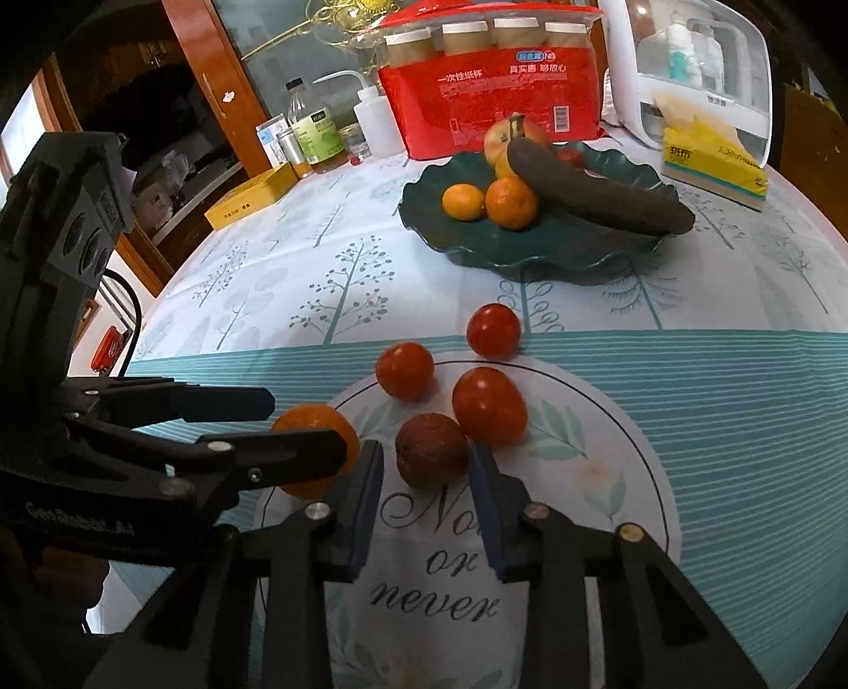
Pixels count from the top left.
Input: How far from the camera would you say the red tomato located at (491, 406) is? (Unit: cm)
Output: roughly 12.4 cm
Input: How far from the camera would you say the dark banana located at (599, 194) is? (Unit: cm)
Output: roughly 16.1 cm
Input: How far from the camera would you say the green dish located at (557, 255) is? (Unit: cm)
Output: roughly 18.6 cm
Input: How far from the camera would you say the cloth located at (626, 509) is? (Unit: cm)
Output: roughly 10.6 cm
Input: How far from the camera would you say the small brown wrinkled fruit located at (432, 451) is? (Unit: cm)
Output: roughly 11.6 cm
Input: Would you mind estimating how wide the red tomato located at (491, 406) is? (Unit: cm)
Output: roughly 2.8 cm
